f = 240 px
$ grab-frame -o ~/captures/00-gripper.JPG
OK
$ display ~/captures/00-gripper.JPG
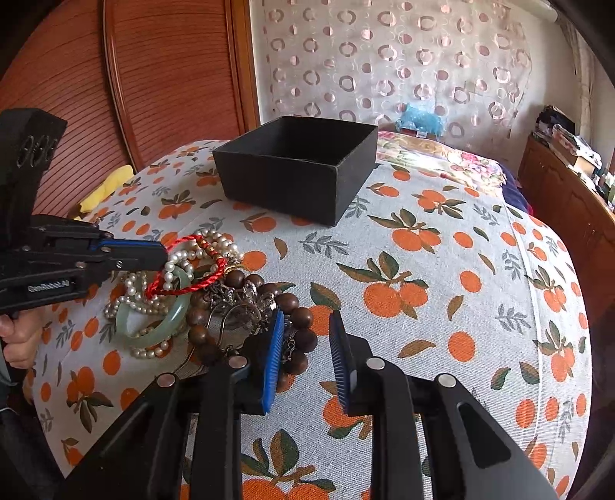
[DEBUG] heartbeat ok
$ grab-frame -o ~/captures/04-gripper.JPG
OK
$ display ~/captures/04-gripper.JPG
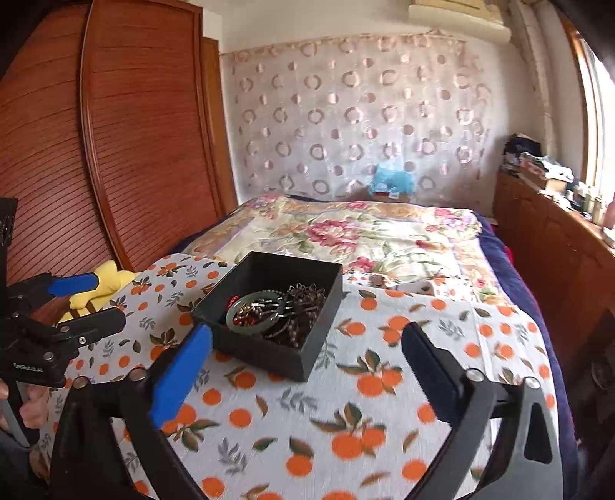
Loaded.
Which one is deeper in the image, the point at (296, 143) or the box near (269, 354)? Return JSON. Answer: {"value": "point at (296, 143)"}
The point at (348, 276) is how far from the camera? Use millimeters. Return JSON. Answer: {"value_mm": 784}
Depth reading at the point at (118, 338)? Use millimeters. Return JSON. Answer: {"value_mm": 256}
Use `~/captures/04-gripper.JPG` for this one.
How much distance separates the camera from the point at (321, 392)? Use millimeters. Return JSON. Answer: {"value_mm": 198}
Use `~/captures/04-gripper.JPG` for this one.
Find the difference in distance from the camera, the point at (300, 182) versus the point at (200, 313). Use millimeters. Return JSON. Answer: {"value_mm": 1890}
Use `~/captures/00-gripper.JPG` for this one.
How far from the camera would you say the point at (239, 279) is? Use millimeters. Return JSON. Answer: {"value_mm": 146}
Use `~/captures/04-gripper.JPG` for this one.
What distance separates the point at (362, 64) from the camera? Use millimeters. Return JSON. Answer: {"value_mm": 1388}
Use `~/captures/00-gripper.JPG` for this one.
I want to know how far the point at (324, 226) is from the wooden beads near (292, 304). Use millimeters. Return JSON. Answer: {"value_mm": 87}
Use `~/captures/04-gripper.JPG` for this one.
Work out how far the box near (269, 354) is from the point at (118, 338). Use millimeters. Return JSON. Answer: {"value_mm": 258}
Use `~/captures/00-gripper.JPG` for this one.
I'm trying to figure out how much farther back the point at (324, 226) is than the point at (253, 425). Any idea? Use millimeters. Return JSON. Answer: {"value_mm": 100}
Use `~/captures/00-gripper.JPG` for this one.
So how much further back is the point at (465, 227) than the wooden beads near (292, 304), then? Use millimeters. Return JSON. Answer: {"value_mm": 57}
